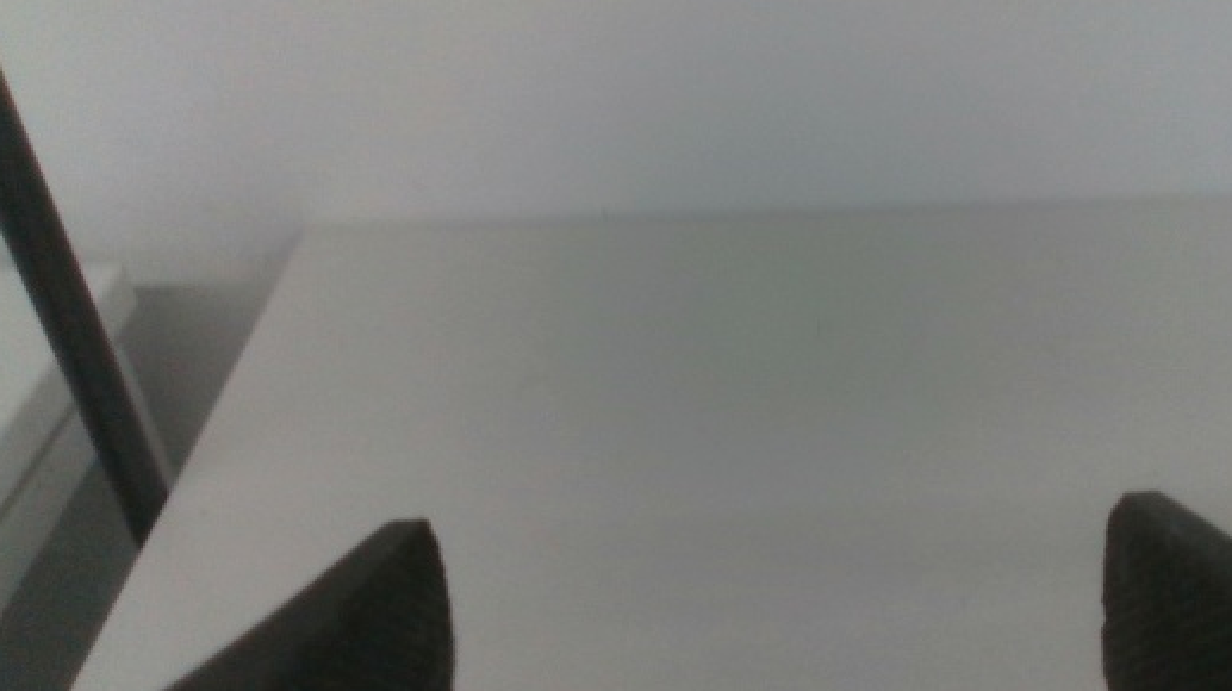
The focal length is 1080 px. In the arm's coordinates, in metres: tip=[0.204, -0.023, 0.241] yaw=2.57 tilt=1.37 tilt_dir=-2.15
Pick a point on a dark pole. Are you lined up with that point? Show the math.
Dark pole: pixel (72, 332)
Spot straight below the gripper: below the image
Error right in the image ≈ -0.256 m
Error up in the image ≈ 0.262 m
Image right, in the arm's axes = (cos(yaw), sin(yaw)) = (cos(2.57), sin(2.57)) = (-0.841, 0.541)
Image up, in the arm's axes = (-sin(yaw), cos(yaw)) = (-0.541, -0.841)
Move = error right * image right + error up * image up = -0.256 * (-0.841, 0.541) + 0.262 * (-0.541, -0.841) = (0.074, -0.359) m
New position = tip + move = (0.204, -0.023) + (0.074, -0.359) = (0.278, -0.382) m
Distance to move = sqrt(0.074^2 + (-0.359)^2) = 0.367 m
Lined up (within 0.02 m)? 0.367 >= 0.02, so no
